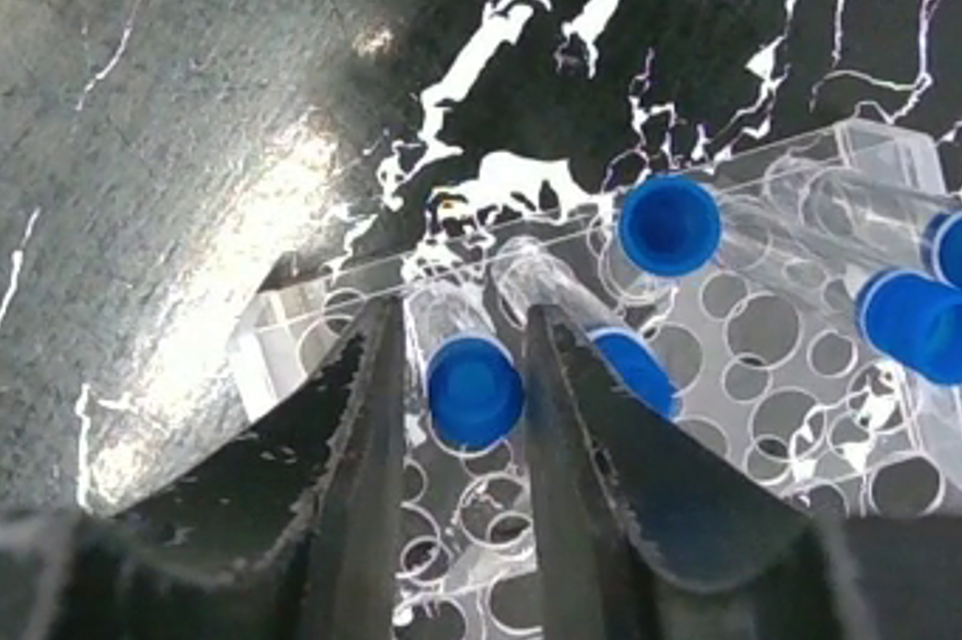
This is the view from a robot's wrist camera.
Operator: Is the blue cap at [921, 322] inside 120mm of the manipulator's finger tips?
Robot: yes
